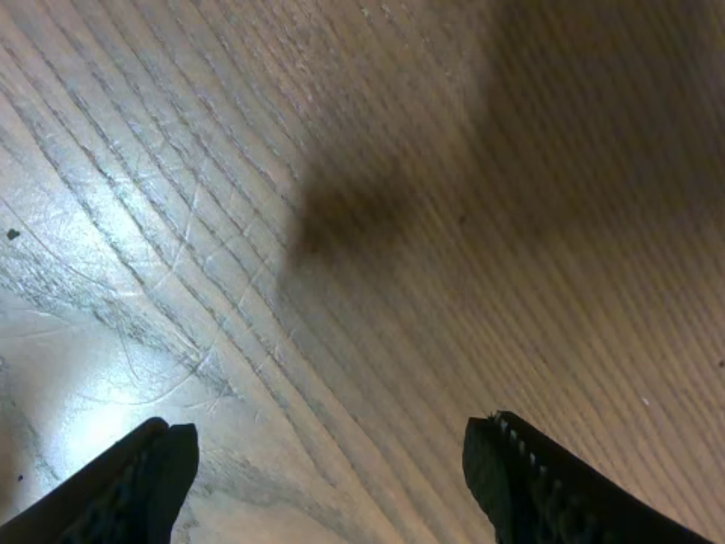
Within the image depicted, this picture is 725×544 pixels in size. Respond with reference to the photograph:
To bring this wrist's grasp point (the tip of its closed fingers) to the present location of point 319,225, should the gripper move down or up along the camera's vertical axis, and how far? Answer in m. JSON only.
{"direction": "up", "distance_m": 0.047}

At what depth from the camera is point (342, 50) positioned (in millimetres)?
124

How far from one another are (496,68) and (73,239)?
122 mm

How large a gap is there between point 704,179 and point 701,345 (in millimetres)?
53

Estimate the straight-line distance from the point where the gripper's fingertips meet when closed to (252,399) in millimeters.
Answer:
60

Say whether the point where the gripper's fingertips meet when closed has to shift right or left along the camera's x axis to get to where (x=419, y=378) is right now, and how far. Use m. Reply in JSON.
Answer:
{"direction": "right", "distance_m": 0.025}

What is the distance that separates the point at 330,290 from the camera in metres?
0.14

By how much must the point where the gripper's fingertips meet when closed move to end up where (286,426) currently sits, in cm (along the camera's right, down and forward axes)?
(-1.7, 1.5, 5.7)

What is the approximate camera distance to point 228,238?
13.4 cm

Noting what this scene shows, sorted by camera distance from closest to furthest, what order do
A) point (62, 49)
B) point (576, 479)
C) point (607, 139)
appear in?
point (576, 479)
point (62, 49)
point (607, 139)

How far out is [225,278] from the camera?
0.14 m

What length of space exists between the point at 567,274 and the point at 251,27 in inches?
4.36

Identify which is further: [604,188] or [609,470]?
[609,470]

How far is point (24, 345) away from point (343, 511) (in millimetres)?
113

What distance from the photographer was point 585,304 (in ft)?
0.50

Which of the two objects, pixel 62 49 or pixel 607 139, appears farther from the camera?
pixel 607 139

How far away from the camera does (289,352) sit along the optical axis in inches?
5.73

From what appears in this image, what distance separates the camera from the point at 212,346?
142 mm

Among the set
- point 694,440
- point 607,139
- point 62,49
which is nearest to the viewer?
point 62,49

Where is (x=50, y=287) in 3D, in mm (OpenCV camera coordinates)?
(-88, 4, 132)

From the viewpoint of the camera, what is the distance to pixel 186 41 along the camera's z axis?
119mm

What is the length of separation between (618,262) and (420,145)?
6.9cm

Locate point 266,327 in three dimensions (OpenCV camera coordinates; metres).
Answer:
(-0.028, 0.016, 0.143)

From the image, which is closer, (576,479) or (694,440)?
(576,479)

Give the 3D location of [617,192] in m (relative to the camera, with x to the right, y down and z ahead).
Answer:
(0.072, -0.022, 0.143)

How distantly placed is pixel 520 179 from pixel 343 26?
0.205 feet

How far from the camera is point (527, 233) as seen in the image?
0.471 ft
